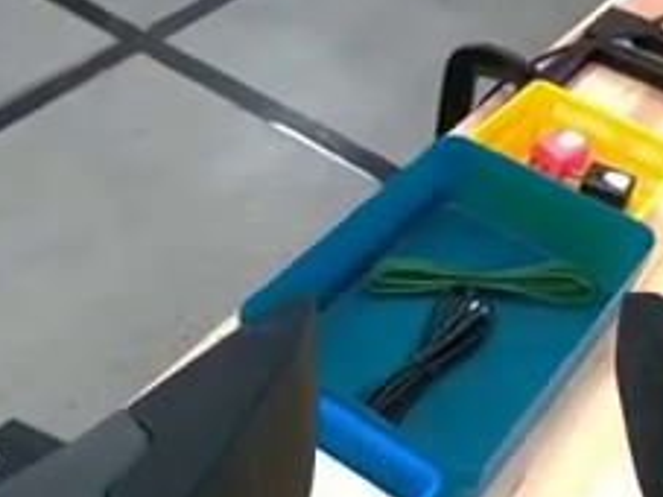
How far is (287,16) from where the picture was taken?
2.514m

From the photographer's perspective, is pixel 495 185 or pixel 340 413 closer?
pixel 340 413

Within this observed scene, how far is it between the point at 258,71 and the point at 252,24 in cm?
21.8

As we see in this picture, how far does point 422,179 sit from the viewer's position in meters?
0.737

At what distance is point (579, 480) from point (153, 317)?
4.161ft

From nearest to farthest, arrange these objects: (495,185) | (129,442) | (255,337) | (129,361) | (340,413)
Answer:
(129,442) < (255,337) < (340,413) < (495,185) < (129,361)

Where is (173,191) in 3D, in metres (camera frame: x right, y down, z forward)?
(-0.329, -0.123, 2.015)

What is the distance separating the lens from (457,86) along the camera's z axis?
89.5 cm

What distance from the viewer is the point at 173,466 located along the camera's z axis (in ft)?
0.224

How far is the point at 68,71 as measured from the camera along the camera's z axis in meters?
2.303

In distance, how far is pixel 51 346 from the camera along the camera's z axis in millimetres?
1724

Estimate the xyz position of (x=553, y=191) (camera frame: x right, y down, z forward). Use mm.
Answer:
(169, -44, 709)

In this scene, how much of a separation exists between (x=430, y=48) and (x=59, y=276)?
3.667 feet

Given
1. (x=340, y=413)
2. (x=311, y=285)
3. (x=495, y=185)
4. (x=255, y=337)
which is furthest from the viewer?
(x=495, y=185)

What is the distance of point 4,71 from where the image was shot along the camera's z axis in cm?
229.7

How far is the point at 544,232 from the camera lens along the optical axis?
0.735m

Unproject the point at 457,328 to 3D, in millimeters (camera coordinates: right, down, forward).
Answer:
(91, 56, 679)

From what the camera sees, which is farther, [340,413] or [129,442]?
[340,413]

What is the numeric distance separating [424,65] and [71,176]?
0.904 metres

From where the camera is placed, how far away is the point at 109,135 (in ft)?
7.009

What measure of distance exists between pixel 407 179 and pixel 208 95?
5.251ft

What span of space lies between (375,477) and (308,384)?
47.9 cm

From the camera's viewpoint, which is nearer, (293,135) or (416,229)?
(416,229)
